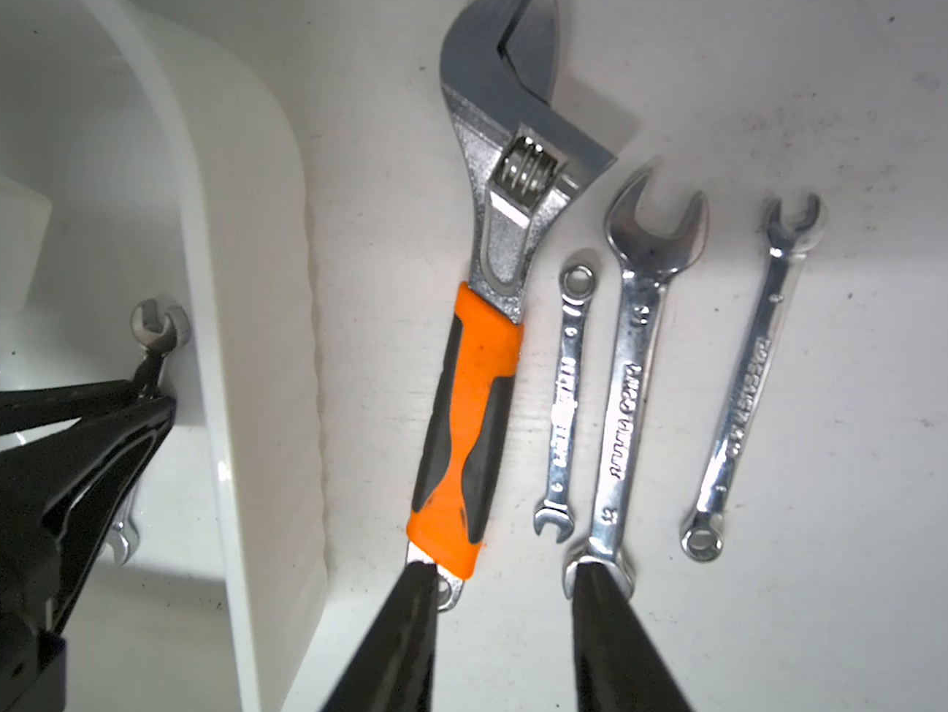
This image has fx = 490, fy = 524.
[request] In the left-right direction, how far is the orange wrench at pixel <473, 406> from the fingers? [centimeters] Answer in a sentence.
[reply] It comes to 0.7 centimeters to the left.
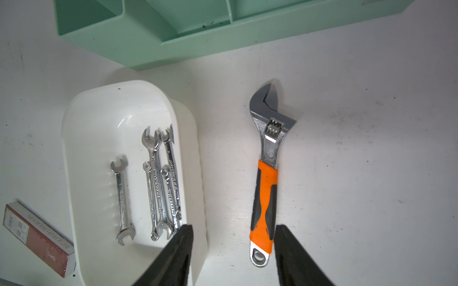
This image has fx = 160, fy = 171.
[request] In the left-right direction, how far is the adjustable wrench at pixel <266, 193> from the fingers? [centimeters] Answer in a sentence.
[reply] It comes to 4.1 centimeters to the right.
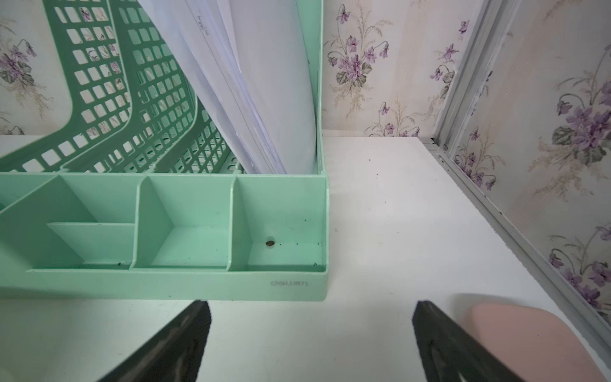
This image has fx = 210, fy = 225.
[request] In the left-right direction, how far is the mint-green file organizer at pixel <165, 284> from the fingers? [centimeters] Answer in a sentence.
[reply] It comes to 12.0 centimeters to the left.
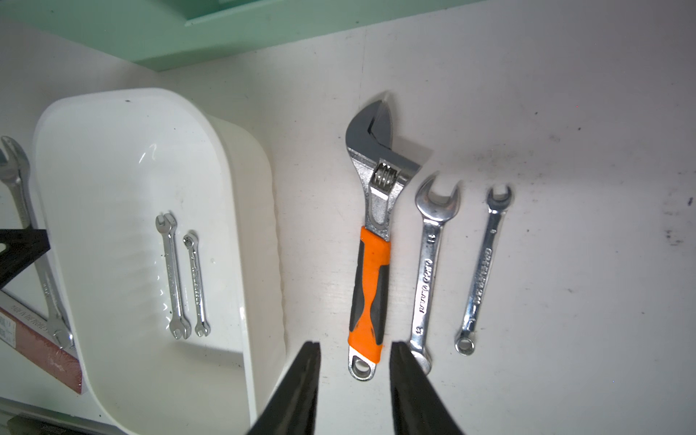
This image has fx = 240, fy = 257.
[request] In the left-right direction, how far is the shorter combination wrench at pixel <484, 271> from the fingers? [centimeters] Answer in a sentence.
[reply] It comes to 9.5 centimeters to the right.
